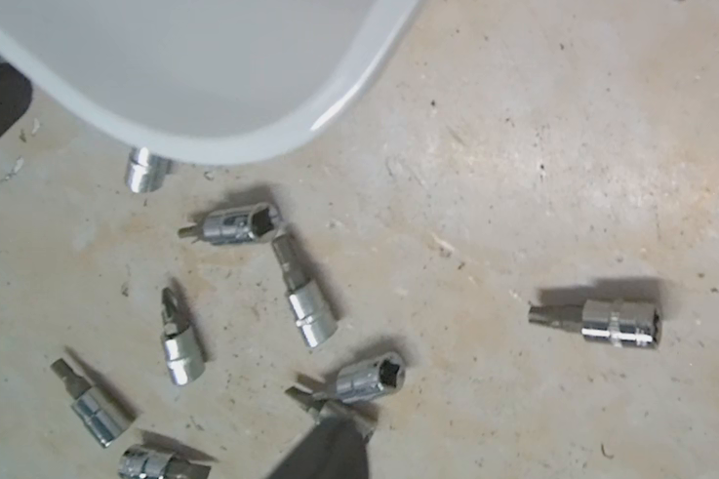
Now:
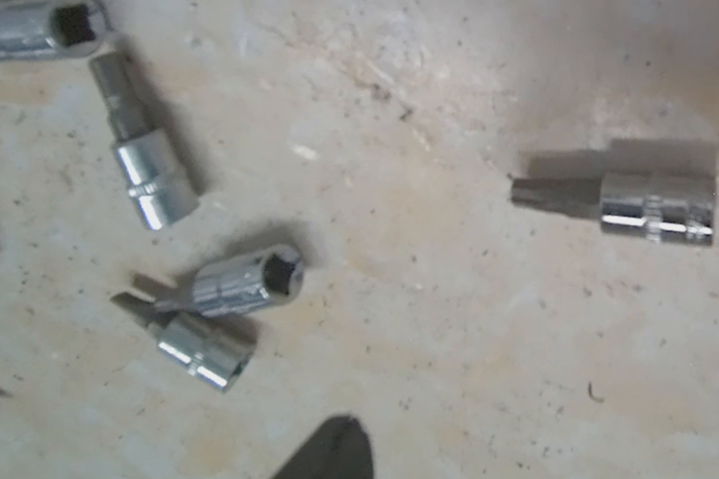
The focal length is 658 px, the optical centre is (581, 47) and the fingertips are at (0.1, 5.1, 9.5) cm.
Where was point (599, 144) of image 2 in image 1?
[584, 281]
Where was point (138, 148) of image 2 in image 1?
[301, 295]
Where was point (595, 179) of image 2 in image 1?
[580, 304]
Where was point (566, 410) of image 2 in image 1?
[588, 465]
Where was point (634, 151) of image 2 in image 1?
[606, 285]
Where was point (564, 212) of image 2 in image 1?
[562, 328]
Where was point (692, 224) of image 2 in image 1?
[639, 335]
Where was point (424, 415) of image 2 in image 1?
[493, 470]
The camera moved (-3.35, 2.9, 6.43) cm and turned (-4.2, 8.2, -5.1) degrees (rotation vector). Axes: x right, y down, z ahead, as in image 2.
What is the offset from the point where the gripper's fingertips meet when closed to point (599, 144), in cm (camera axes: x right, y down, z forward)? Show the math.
Same point in image 1: (584, 281)
Lens distortion: small
With the camera's turn undone = (584, 281) rotated by (4.2, -8.2, 5.1) degrees = (472, 226)
Shift in x = 472 - 599 = -127 px
Pixels from centre = 472 - 581 = -109 px
Depth = (focal length × move right - pixels from centre × move ahead) / shift = (658 × (-3.35) - (-109) × 6.43) / (-127) = (-2204.3 - (-700.87)) / (-127) = -1503.43 / (-127) = 11.8 cm
Right of the camera = (x - centre x) × depth / focal length = (599 - 581) × 11.8 / 658 = 0.3 cm
Down from the camera = (y - centre y) × depth / focal length = (144 - 47) × 11.8 / 658 = 1.7 cm
Offset = (right, down, depth) - fingertips = (0.3, 1.7, 11.8) - (0.1, 5.1, 9.5) = (0.2, -3.4, 2.3) cm
Would closing now pinch that exact spot? no
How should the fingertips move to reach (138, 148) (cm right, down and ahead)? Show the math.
Same point in image 1: (301, 295)
Lens distortion: small, but non-square pixels can throw off triangulation
Estimated depth ≈ 13.0 cm
Right of the camera ≈ -8.8 cm
Down from the camera ≈ 1.8 cm
Offset = (right, down, depth) - fingertips = (-8.8, 1.8, 13.0) - (0.1, 5.1, 9.5) = (-8.9, -3.3, 3.5) cm
Would closing now pinch that exact spot? no
